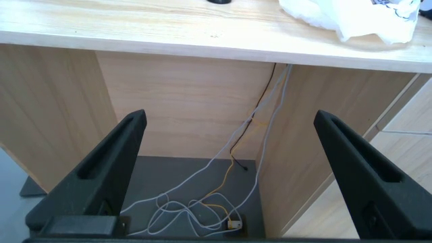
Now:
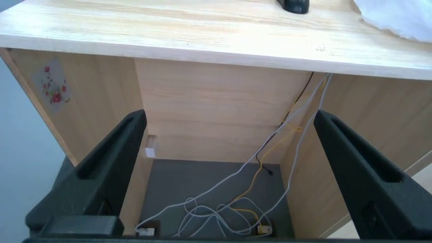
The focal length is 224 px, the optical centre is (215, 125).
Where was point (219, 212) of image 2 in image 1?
[190, 207]
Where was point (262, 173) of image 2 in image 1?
[234, 169]
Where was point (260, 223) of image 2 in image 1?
[229, 218]
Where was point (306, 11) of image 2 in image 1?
[228, 2]
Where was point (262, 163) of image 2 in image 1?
[234, 159]
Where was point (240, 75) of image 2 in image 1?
[203, 70]
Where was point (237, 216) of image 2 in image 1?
[208, 211]
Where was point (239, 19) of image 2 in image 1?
[149, 8]
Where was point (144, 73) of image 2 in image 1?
[107, 69]
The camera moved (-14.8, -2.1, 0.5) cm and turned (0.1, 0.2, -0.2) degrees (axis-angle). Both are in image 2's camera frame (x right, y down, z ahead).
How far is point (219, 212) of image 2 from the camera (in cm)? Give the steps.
Match in image 1: (190, 207)
Lens distortion: small
Corrected for the turn = (190, 207) rotated by (-0.1, -0.2, 0.2) degrees = (189, 207)
Parallax in x = 189 - 219 = -30 px
Pixels from centre = 189 - 215 = -26 px
Depth = (focal length * move right - pixels from centre * move ahead) / parallax = (224 * (-14.8) - (-26) * 0.5) / (-30) = (-3315.2 - (-13)) / (-30) = -3302.2 / (-30) = 110.1 cm
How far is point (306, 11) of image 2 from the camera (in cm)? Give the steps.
Match in image 1: (228, 2)
Lens distortion: small
Corrected for the turn = (228, 2) rotated by (-0.1, -0.2, 0.2) degrees = (228, 3)
Parallax in x = 228 - 306 = -78 px
Pixels from centre = 228 - 215 = 13 px
Depth = (focal length * move right - pixels from centre * move ahead) / parallax = (224 * (-14.8) - 13 * 0.5) / (-78) = (-3315.2 - 6.5) / (-78) = -3321.7 / (-78) = 42.6 cm
